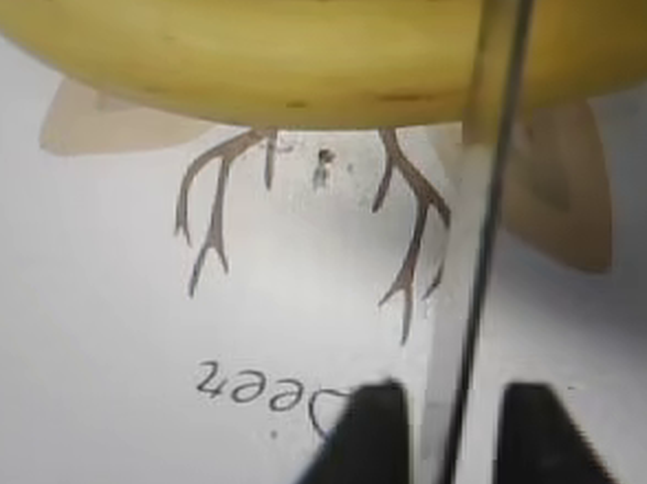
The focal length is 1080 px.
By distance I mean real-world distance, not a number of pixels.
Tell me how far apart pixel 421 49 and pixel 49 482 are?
0.157m

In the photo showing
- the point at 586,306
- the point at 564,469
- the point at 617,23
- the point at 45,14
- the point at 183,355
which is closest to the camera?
the point at 564,469

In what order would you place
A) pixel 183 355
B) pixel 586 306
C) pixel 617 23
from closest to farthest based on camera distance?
pixel 617 23 < pixel 586 306 < pixel 183 355

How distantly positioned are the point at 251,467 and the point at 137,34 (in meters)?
0.117

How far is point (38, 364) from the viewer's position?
295 millimetres

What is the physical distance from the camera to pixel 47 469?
0.980 ft

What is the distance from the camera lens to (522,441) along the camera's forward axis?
102 millimetres

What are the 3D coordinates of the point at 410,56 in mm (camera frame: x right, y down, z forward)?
(18, -39, 225)

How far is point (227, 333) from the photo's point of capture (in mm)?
284

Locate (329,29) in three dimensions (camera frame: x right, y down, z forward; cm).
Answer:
(0.1, -4.5, 22.7)

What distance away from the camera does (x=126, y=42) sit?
238 mm

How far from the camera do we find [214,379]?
287 millimetres

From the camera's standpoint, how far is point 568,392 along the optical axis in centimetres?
27.1

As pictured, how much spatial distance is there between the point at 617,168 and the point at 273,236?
88mm

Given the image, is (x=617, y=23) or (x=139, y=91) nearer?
(x=617, y=23)

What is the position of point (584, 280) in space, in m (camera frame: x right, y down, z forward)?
(0.065, 0.010, 0.266)

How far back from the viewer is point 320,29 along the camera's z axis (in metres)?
0.228

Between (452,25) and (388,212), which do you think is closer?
(452,25)

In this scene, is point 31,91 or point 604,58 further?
point 31,91

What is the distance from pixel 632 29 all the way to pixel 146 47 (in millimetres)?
104

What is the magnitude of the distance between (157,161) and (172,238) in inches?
0.79

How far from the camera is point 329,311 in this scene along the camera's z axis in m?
0.278
